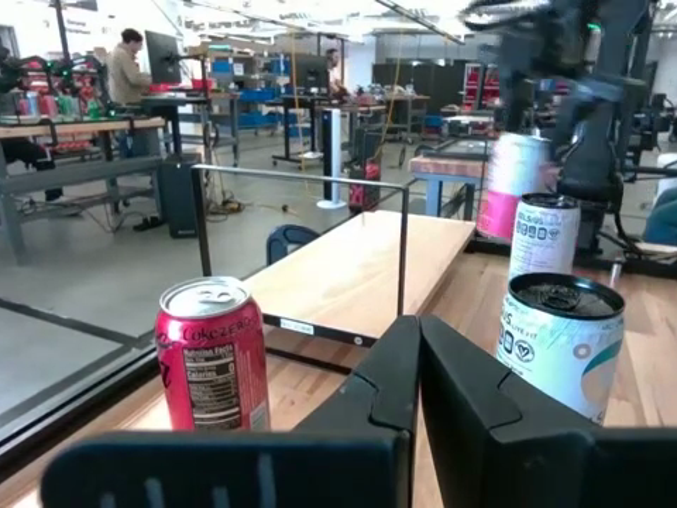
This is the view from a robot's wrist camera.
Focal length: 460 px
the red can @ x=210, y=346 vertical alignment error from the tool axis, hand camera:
Down: 83 millimetres
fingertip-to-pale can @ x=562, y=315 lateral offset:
Right: 73 millimetres
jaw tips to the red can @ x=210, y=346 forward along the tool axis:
134 millimetres
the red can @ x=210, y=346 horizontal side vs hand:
Left
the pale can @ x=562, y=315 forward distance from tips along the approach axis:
89 millimetres
